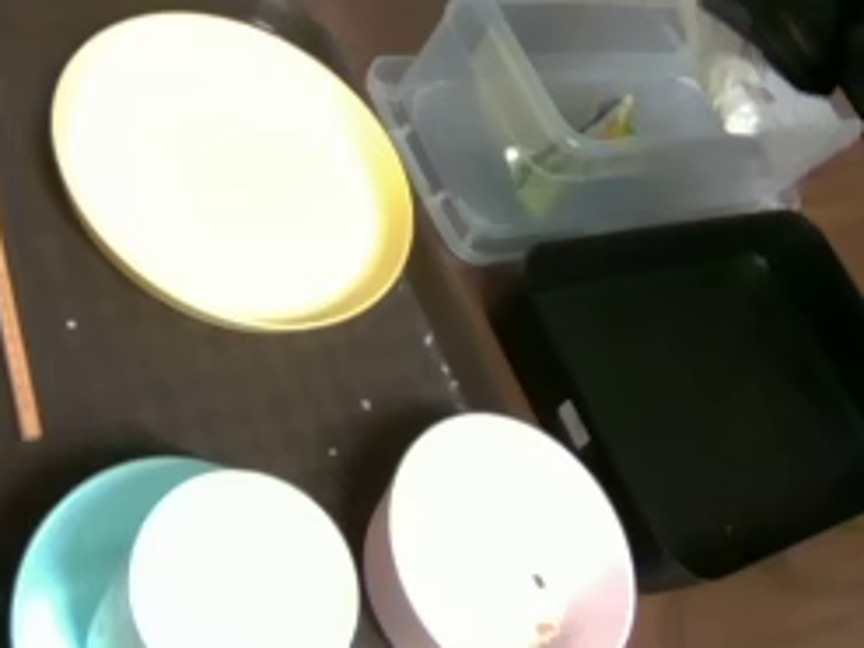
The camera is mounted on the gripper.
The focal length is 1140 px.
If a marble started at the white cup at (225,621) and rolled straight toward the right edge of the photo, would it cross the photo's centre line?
yes
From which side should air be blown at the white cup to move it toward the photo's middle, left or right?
left
